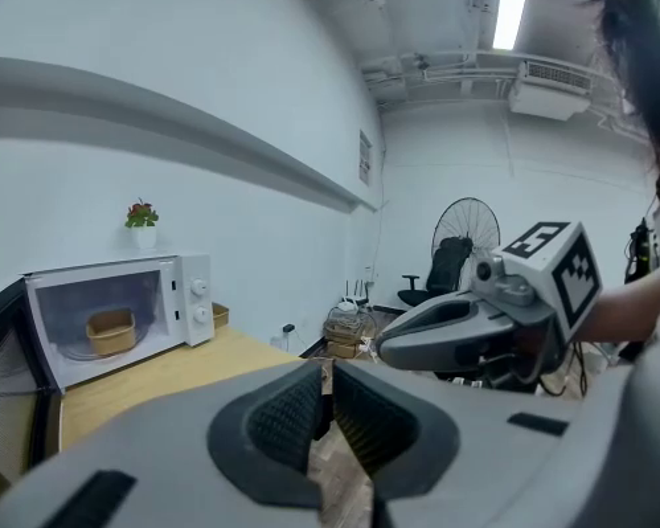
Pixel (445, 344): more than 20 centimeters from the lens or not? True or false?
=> false
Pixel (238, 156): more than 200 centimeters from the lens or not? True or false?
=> false
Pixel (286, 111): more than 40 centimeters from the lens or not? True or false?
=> true
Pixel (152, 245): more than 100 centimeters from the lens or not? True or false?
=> false
